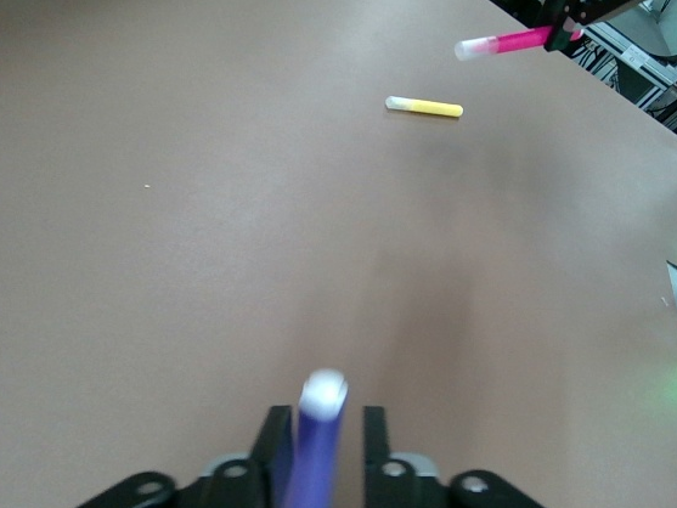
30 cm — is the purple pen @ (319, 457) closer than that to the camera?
yes
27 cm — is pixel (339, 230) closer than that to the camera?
no
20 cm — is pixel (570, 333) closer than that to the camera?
no
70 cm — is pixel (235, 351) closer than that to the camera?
yes
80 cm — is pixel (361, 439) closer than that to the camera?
yes
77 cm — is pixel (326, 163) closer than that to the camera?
yes
